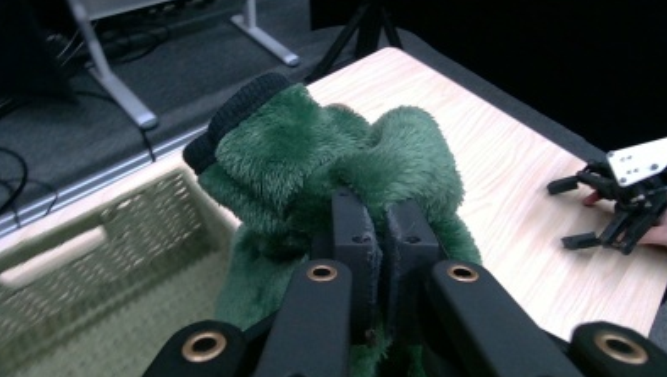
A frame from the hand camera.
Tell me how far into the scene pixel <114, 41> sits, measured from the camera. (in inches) 69.4
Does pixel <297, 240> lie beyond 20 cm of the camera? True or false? False.
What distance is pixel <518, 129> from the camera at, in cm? 65.1
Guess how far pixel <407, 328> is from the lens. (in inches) 3.3
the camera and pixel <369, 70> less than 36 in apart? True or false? True.
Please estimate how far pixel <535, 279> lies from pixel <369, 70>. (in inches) 18.2
